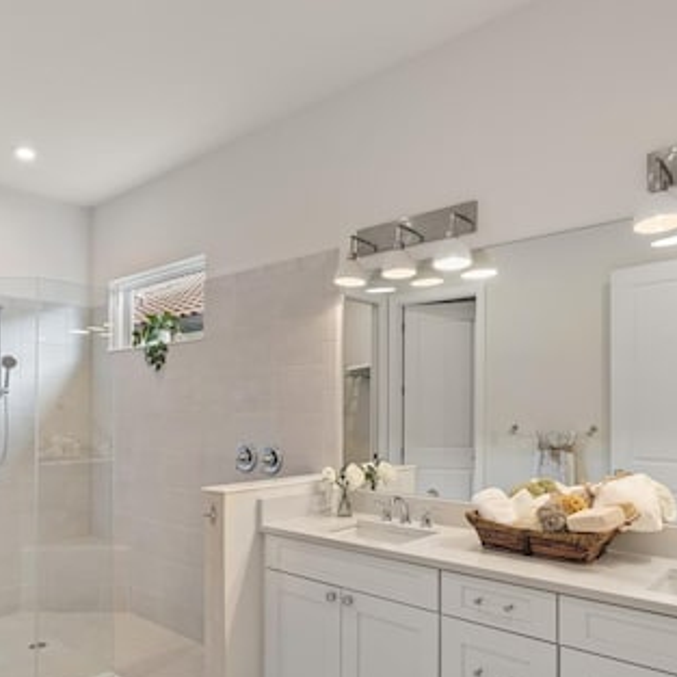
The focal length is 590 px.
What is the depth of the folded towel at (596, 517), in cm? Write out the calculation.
Opposite edges: (566, 521), (626, 518)
Actual size ≈ 18.1 cm
Size in pixels = √((626 - 566)² + (521 - 518)²) = 60 px
Depth = focal length × actual size / size in pixels = 590 × 18.1 / 60 = 178.0 cm
